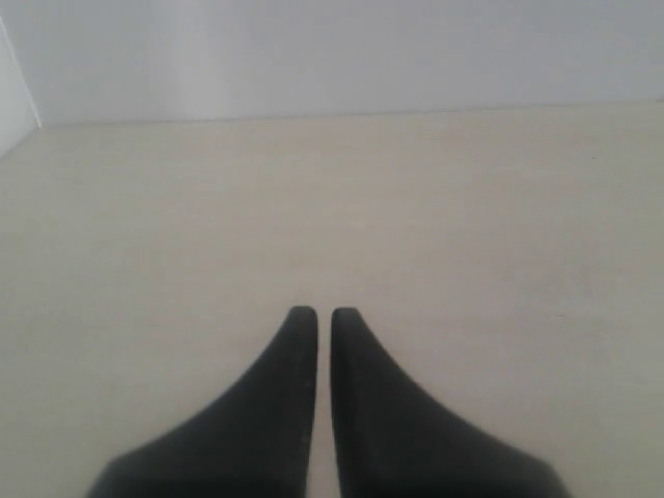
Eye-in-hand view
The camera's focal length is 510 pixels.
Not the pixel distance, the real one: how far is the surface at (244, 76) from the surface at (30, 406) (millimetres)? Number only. 419
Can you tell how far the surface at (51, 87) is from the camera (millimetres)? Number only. 616
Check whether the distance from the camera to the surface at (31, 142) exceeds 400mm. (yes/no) yes
